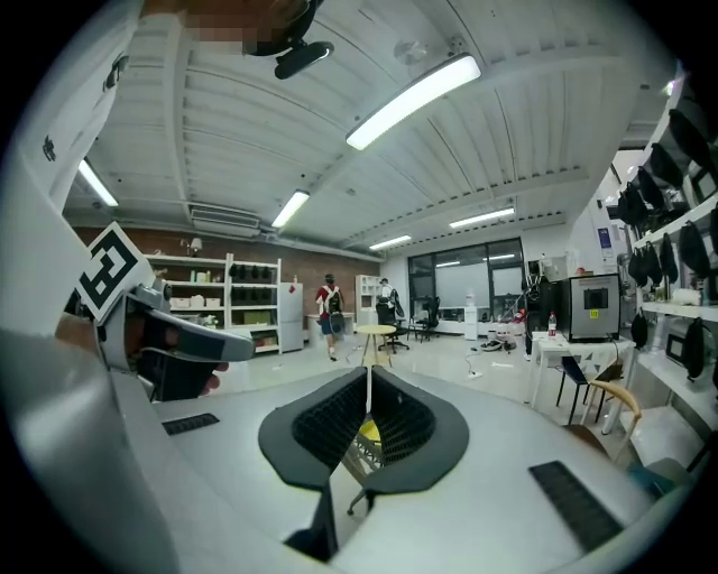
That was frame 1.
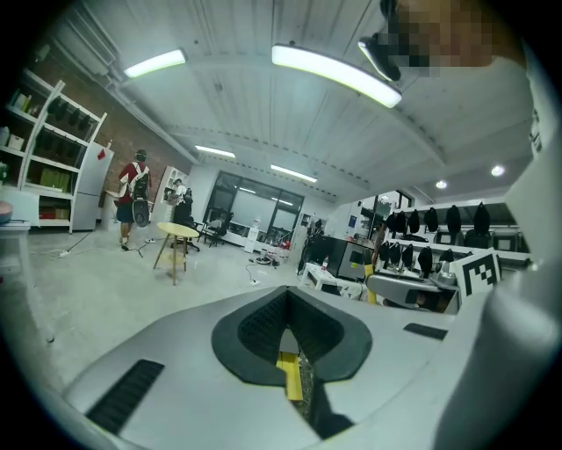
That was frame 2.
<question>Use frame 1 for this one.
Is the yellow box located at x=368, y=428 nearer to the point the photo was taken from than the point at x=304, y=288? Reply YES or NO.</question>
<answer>YES.</answer>
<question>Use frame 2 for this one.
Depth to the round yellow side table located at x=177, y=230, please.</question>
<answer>1.50 m.</answer>
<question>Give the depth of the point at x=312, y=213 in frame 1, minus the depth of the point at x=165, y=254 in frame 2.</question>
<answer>1.63 m.</answer>
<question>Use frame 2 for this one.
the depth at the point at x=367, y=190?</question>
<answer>3.17 m.</answer>
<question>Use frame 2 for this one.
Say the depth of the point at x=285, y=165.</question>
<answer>3.62 m.</answer>
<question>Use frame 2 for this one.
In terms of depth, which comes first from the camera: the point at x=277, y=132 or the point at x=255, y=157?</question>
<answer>The point at x=277, y=132.</answer>
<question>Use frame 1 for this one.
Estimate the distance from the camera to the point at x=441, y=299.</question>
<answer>4.88 m.</answer>
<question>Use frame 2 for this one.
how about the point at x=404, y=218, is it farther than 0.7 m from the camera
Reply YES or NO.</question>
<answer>YES.</answer>
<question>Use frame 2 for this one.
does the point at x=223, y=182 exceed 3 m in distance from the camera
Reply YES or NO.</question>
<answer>YES.</answer>
